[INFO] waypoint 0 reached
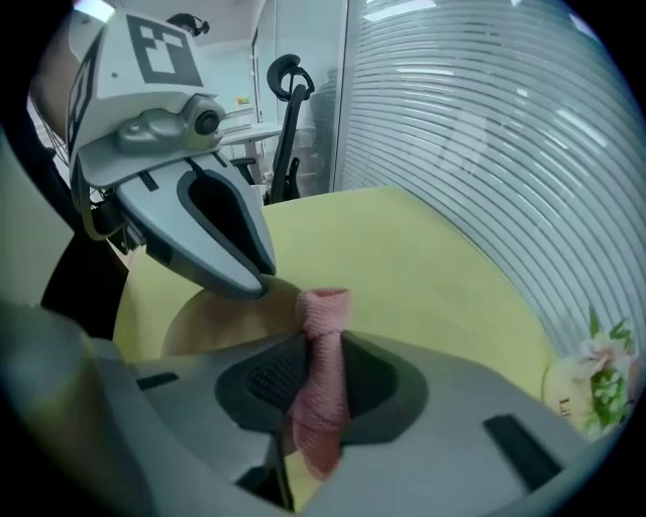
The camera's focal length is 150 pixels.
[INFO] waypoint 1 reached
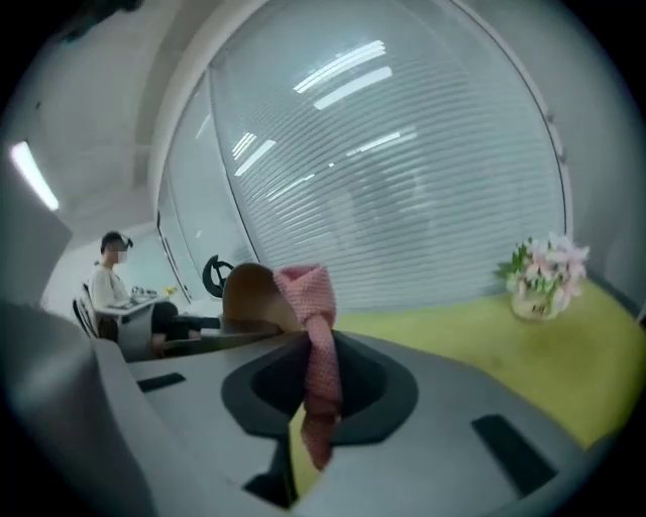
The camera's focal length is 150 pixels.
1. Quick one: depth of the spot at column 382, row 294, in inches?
Seen from the camera, the spot at column 382, row 294 lies at a depth of 17.9 inches.
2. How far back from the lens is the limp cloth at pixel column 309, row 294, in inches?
Looking through the camera, the limp cloth at pixel column 309, row 294 is about 4.1 inches away.
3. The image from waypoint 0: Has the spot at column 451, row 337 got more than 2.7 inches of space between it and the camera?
yes
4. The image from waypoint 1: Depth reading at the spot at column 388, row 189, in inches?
Relative to the camera, the spot at column 388, row 189 sits at a depth of 13.7 inches.
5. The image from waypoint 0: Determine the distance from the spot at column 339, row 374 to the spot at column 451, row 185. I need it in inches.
The spot at column 451, row 185 lies at a distance from the spot at column 339, row 374 of about 15.1 inches.
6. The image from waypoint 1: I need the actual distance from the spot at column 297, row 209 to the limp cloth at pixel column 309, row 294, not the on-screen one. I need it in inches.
The straight-line distance between the spot at column 297, row 209 and the limp cloth at pixel column 309, row 294 is 17.1 inches.
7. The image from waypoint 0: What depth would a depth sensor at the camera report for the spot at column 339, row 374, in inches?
The distance between the lens and the spot at column 339, row 374 is 3.4 inches.
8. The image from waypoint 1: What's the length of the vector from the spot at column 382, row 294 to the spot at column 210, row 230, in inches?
As the crow flies, the spot at column 382, row 294 to the spot at column 210, row 230 is 39.1 inches.
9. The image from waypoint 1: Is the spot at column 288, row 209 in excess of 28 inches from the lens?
no
